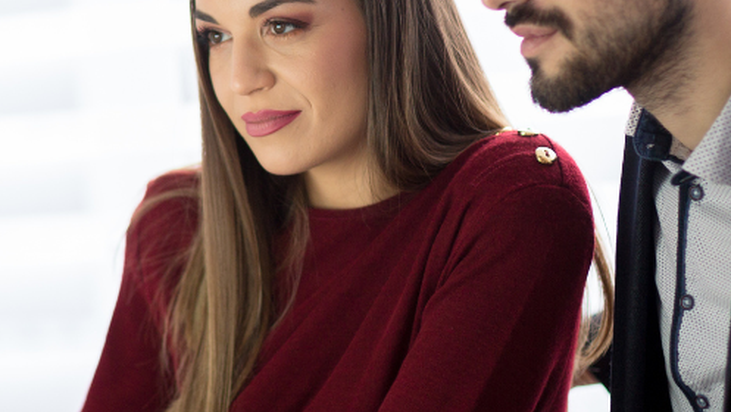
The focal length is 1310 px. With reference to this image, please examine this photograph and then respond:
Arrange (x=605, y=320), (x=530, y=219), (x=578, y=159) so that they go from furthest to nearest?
(x=578, y=159), (x=605, y=320), (x=530, y=219)

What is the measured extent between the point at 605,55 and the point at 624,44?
2 cm

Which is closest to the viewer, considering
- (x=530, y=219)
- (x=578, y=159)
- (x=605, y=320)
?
(x=530, y=219)

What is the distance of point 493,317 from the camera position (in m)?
1.30

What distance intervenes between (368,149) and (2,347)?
1.28 metres

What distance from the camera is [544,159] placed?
140cm

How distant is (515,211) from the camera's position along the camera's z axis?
1.35 metres

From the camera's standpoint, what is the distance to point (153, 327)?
1.69 meters

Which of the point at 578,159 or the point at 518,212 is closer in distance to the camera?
the point at 518,212

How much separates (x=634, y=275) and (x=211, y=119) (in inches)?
23.3

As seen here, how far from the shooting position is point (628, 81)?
1.27 meters

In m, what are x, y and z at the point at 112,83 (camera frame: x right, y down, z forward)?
(-0.48, -0.23, 2.45)

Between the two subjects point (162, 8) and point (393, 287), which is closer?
point (393, 287)

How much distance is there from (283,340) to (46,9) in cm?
121

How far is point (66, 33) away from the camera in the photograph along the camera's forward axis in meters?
2.48

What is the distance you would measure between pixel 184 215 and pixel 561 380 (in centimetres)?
58

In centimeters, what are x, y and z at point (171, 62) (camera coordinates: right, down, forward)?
(-36, -27, 241)

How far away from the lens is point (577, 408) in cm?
224

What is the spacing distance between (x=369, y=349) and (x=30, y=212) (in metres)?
1.26

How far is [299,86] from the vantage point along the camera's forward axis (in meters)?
1.54

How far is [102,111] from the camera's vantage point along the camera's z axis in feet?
8.07

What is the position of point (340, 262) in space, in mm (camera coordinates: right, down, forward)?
(-31, 68, 1568)

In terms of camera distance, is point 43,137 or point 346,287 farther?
point 43,137
